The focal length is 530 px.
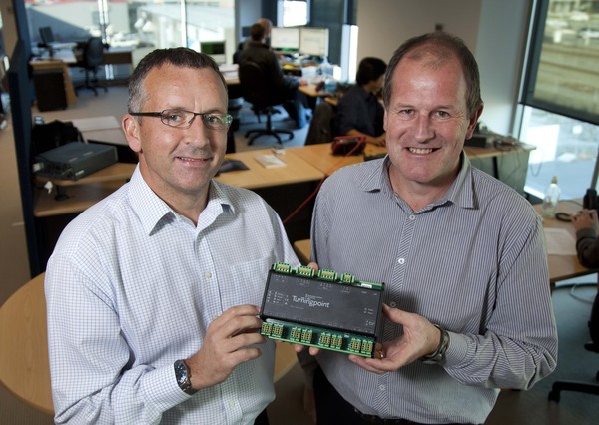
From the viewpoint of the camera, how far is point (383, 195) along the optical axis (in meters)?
1.43

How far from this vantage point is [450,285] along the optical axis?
133 centimetres

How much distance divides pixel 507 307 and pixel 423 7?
17.5 feet

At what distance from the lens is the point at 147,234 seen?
1228mm

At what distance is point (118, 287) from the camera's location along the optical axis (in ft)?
3.77

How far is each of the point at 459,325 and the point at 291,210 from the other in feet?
9.98

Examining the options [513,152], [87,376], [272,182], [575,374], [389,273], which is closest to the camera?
[87,376]

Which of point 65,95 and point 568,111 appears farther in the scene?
point 65,95

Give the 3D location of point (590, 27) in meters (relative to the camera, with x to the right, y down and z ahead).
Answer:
(2.53, -1.61, 4.61)

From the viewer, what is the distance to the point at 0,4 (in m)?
7.27

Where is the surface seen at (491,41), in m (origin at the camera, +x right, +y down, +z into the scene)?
(1.90, -1.69, 5.23)

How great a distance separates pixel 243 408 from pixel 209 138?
2.20 ft

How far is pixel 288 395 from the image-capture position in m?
2.84

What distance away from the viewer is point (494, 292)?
1.32 meters

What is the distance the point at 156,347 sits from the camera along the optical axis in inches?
47.5

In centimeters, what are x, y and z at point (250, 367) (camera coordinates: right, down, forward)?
(-13, 39, 134)

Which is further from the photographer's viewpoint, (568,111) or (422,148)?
(568,111)

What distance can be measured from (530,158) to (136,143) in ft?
16.7

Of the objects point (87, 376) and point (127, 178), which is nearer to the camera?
point (87, 376)

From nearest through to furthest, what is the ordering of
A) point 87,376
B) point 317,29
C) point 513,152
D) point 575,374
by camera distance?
point 87,376, point 575,374, point 513,152, point 317,29

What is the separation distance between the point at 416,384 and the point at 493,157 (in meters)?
3.66

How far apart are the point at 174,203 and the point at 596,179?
4.66 meters

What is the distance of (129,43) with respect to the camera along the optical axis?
9930mm
